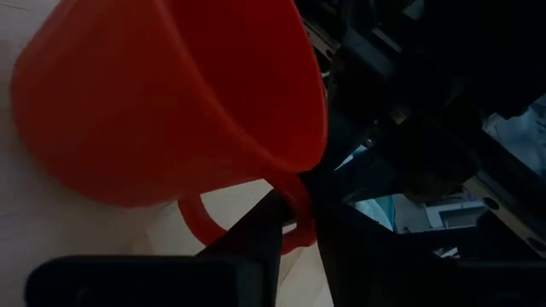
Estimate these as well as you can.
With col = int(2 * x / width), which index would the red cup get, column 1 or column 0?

Column 0

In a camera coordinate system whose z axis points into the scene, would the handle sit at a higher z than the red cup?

Yes

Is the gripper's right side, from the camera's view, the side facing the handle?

No

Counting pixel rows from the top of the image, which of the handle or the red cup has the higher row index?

The handle

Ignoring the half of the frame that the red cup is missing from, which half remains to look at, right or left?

Left

